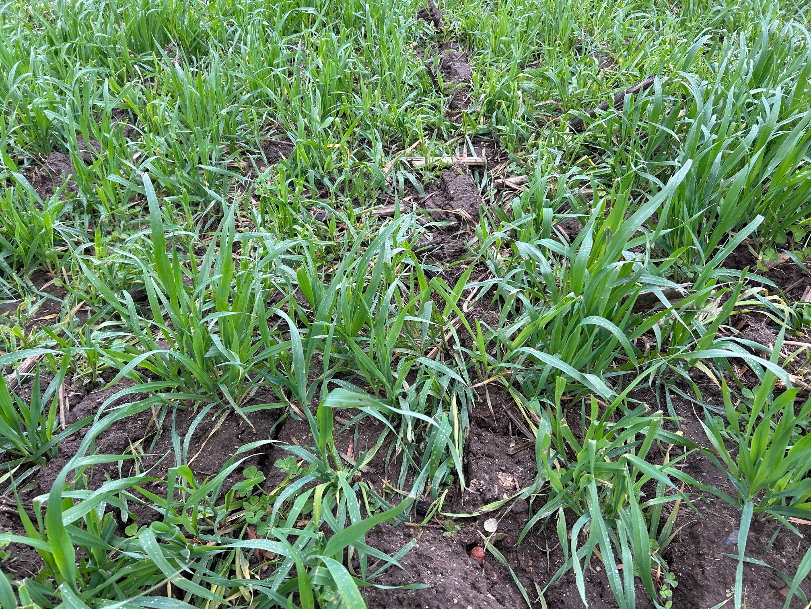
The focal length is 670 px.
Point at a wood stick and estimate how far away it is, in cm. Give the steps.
Pixel: (613, 102)
Edges: (571, 127), (655, 76)
Apparent span = sqrt((655 - 571)**2 + (127 - 76)**2) = 98 px
True span ~ 18.0 cm
Distance = focal length * true span / apparent span = 670 * 18.0 / 98 = 123.1 cm
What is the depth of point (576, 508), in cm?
75.2
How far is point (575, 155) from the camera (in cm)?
114.2
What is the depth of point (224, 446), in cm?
81.5
